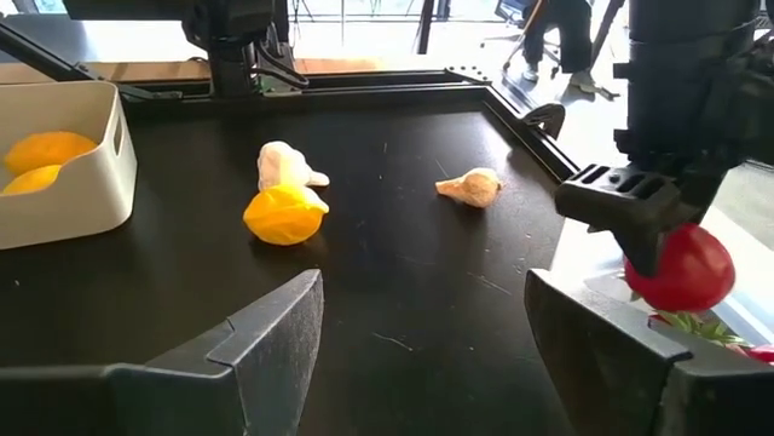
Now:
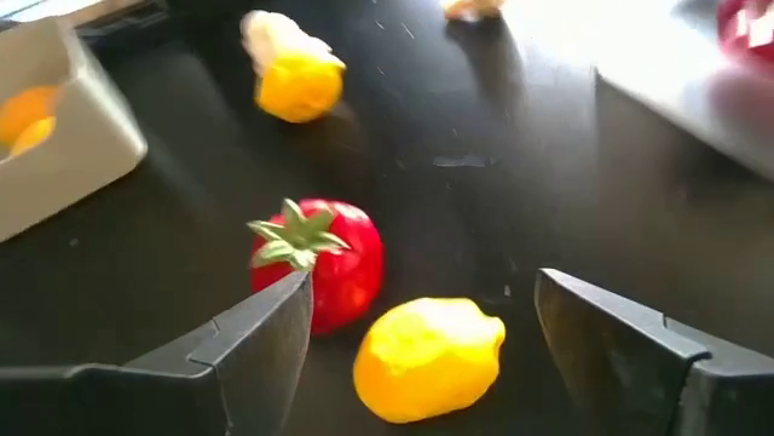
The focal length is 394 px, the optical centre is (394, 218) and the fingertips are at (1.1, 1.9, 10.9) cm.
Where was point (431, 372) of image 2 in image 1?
out of view
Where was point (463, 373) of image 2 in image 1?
out of view
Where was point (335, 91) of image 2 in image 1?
[310, 231]
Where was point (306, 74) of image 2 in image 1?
[290, 211]
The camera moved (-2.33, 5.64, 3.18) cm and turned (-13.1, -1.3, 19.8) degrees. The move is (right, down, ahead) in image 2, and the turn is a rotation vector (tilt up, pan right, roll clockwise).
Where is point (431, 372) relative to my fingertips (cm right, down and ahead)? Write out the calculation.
Same point in image 1: out of view, so can't triangulate
Estimated depth ≈ 15.8 cm
Right of the camera = (x - centre x) * depth / focal length = (431 - 394) * 15.8 / 394 = 1.5 cm
Down from the camera = (y - centre y) * depth / focal length = (372 - 218) * 15.8 / 394 = 6.2 cm
From the fingertips = (right, down, depth) - fingertips = (1.5, 6.2, 15.8) - (1.1, 1.9, 10.9) = (0.4, 4.3, 4.9) cm
Would closing now pinch that exact spot? no
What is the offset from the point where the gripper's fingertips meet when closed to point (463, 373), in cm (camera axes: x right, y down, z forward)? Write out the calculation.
Same point in image 1: out of view, so can't triangulate
Estimated depth ≈ 16.1 cm
Right of the camera = (x - centre x) * depth / focal length = (463 - 394) * 16.1 / 394 = 2.8 cm
Down from the camera = (y - centre y) * depth / focal length = (373 - 218) * 16.1 / 394 = 6.3 cm
From the fingertips = (right, down, depth) - fingertips = (2.8, 6.3, 16.1) - (1.1, 1.9, 10.9) = (1.7, 4.4, 5.2) cm
Would closing now pinch that exact spot? no
